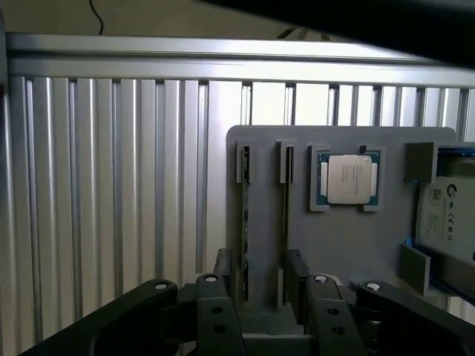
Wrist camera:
Determine the physical width of the processor chip at (350, 170). Answer: ~38 millimetres
What's the distance to the processor chip at (350, 170) from the camera position? Answer: ~251 millimetres
